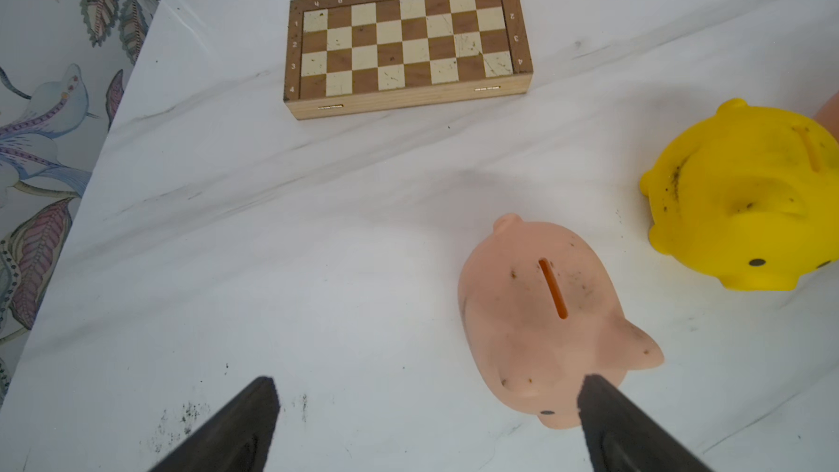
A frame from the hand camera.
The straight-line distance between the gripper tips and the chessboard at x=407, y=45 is 12 inches.
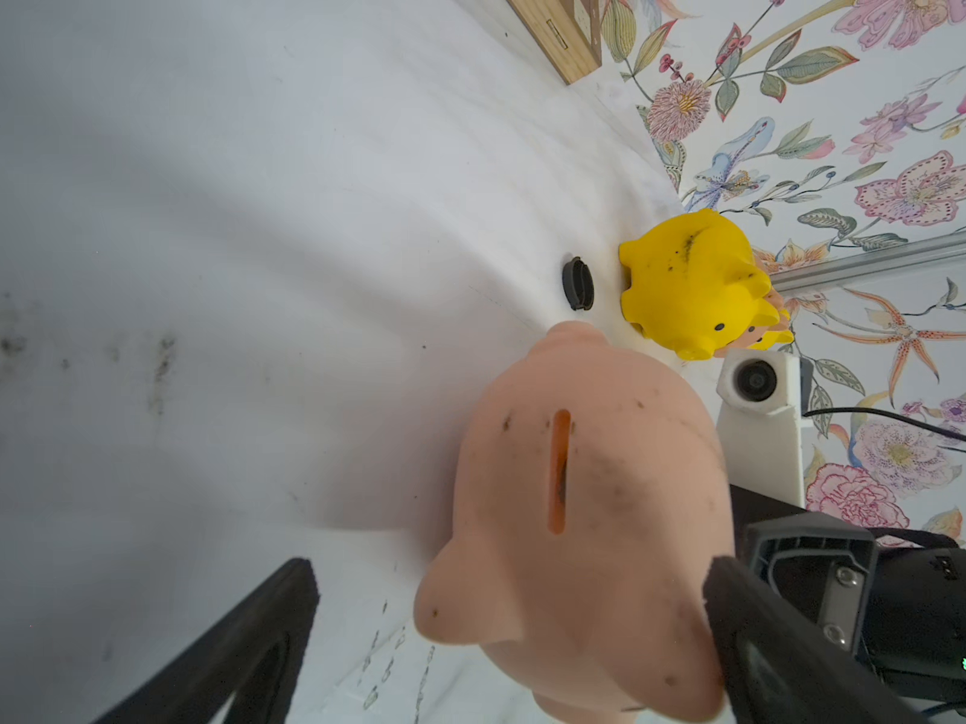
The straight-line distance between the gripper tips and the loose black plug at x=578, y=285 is 8 inches.
